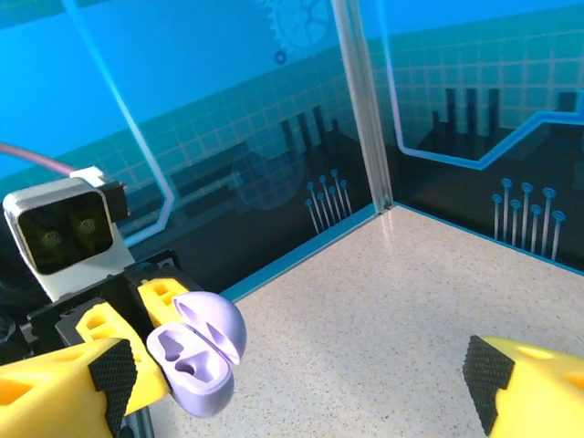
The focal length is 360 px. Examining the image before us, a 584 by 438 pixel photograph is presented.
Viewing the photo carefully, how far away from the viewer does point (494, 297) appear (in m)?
0.600

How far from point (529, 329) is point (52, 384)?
62.9cm

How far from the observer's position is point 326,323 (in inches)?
25.93

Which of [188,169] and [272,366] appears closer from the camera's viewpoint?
[272,366]

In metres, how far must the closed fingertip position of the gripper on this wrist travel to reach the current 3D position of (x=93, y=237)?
0.157

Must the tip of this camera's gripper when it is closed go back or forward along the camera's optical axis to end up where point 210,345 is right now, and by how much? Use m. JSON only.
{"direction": "forward", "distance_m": 0.067}

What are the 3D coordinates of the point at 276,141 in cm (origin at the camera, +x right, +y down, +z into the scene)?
(-3.7, -18.2, 80.4)

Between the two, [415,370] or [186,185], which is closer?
[415,370]

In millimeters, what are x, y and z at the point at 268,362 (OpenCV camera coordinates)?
(-43, 244, 620)

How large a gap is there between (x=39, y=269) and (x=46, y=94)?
1.749 ft

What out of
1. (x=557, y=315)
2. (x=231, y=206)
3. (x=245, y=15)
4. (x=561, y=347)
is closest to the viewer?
(x=561, y=347)

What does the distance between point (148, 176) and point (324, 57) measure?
461mm

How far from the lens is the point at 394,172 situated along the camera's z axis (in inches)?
36.57

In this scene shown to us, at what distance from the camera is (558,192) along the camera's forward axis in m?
0.583

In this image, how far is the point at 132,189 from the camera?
68.7 centimetres

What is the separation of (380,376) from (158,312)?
44.2 cm

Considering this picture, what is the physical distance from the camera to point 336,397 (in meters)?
0.529

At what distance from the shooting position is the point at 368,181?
0.970m

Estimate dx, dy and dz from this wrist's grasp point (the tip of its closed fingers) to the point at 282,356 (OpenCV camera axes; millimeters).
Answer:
(-20, 199, 530)

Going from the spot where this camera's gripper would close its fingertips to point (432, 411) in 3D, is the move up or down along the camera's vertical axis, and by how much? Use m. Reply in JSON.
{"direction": "down", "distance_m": 0.218}

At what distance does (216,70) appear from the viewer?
695 millimetres

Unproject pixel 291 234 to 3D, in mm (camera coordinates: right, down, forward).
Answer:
(-4, 31, 902)

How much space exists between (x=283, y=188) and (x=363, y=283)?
0.291 metres

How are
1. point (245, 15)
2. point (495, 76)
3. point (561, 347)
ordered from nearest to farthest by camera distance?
point (561, 347)
point (495, 76)
point (245, 15)

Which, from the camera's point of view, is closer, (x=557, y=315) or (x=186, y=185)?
(x=557, y=315)

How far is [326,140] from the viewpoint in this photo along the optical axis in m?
0.866

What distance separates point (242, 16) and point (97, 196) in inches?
24.61
